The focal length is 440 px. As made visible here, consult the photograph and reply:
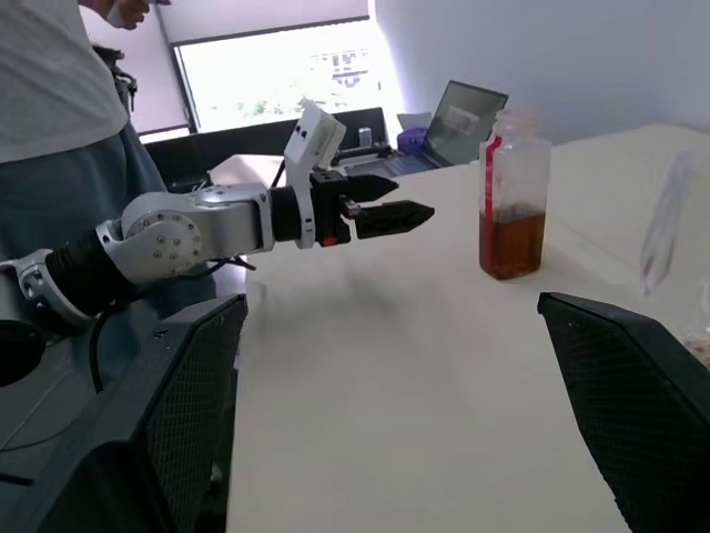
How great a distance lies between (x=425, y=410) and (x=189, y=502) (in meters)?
0.252

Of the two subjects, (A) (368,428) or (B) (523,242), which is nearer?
(A) (368,428)

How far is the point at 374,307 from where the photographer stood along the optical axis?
413 millimetres

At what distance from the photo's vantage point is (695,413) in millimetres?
60

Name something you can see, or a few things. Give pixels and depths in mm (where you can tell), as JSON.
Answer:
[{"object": "laptop", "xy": [472, 111], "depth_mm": 1101}, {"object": "person", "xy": [67, 111]}]

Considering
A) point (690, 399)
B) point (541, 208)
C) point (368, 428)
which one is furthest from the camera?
point (541, 208)

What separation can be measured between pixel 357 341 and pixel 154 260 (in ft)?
0.571

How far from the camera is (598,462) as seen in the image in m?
0.081

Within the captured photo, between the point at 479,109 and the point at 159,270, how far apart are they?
96.3 centimetres

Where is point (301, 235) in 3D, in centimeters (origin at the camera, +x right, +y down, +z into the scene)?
(-4.2, -2.6, 38.2)

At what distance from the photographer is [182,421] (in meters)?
0.067

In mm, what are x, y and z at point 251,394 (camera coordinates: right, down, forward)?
(-75, 97, 331)

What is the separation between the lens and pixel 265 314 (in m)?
0.421

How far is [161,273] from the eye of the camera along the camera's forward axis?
33.6 centimetres

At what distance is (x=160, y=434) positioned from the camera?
6.1 centimetres

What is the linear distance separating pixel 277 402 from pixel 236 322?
0.804ft

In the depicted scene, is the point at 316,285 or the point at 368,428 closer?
the point at 368,428

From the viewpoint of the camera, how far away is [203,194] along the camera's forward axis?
35.7cm
